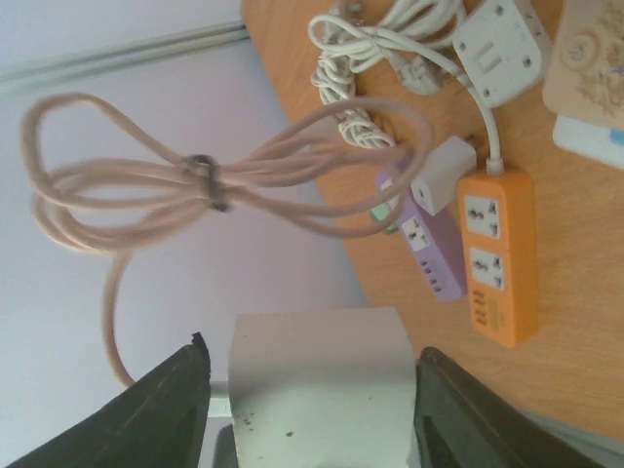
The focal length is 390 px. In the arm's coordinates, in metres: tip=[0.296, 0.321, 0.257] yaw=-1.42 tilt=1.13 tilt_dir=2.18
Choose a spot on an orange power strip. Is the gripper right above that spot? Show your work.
Orange power strip: pixel (499, 258)
Going straight down, the gripper lands at: (311, 367)
Offset right in the picture: about -0.064 m, ignoring height (the point only appears right of the landing spot because of the viewpoint)
Offset up in the picture: about -0.161 m, ignoring height (the point only appears above the landing spot because of the viewpoint)
Picture right, in the arm's axes = (cos(yaw), sin(yaw)) = (cos(-1.42), sin(-1.42)) = (0.150, -0.989)
Picture up, in the arm's axes = (-sin(yaw), cos(yaw)) = (0.989, 0.150)
Move = offset right * picture right + offset up * picture up = -0.064 * (0.150, -0.989) + (-0.161) * (0.989, 0.150) = (-0.169, 0.039) m
Target = tip + move = (0.296, 0.321) + (-0.169, 0.039) = (0.127, 0.360) m
Distance to move = sqrt((-0.169)^2 + 0.039^2) = 0.173 m
Lined up (within 0.02 m)? 0.173 >= 0.02, so no
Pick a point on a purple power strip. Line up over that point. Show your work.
Purple power strip: pixel (429, 249)
Going straight down, the gripper lands at: (311, 367)
Offset right in the picture: about -0.130 m, ignoring height (the point only appears right of the landing spot because of the viewpoint)
Offset up in the picture: about -0.221 m, ignoring height (the point only appears above the landing spot because of the viewpoint)
Picture right, in the arm's axes = (cos(yaw), sin(yaw)) = (cos(-1.42), sin(-1.42)) = (0.150, -0.989)
Picture up, in the arm's axes = (-sin(yaw), cos(yaw)) = (0.989, 0.150)
Move = offset right * picture right + offset up * picture up = -0.130 * (0.150, -0.989) + (-0.221) * (0.989, 0.150) = (-0.238, 0.095) m
Target = tip + move = (0.296, 0.321) + (-0.238, 0.095) = (0.058, 0.416) m
Distance to move = sqrt((-0.238)^2 + 0.095^2) = 0.256 m
Lined up before moving (within 0.02 m)? 0.256 >= 0.02, so no
